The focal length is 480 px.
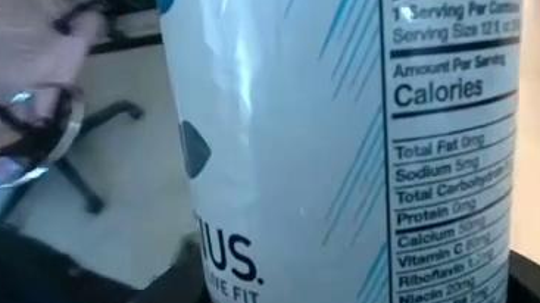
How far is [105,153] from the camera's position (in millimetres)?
1985

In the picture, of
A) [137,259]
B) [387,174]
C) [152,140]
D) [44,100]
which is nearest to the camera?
[387,174]

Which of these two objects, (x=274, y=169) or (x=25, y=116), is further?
(x=25, y=116)

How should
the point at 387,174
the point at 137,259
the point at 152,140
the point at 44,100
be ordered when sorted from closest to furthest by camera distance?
the point at 387,174 → the point at 137,259 → the point at 152,140 → the point at 44,100

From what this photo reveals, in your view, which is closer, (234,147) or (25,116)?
(234,147)

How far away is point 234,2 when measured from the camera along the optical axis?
0.215ft

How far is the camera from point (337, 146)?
6.5cm

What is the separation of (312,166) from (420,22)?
0.077 feet

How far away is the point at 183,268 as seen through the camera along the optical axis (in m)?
0.090

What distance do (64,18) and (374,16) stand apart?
273.5 cm

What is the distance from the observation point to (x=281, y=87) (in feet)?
0.214

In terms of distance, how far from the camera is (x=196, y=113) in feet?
0.245

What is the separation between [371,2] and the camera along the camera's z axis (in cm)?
6.1

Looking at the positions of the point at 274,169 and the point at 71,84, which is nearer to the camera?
the point at 274,169

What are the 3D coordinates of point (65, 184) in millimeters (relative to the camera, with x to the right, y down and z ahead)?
(-809, 136, 1967)

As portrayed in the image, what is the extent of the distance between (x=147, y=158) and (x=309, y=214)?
1863 millimetres

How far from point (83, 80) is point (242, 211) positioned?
8.149 ft

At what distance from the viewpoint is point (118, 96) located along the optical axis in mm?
2180

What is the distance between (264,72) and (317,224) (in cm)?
2.2

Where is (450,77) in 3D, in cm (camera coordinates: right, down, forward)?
(2.5, -1.0, 6.4)

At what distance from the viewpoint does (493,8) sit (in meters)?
0.066

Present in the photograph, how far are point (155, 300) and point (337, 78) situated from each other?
0.044 meters

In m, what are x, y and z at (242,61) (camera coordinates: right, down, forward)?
(-0.004, -0.012, 0.067)
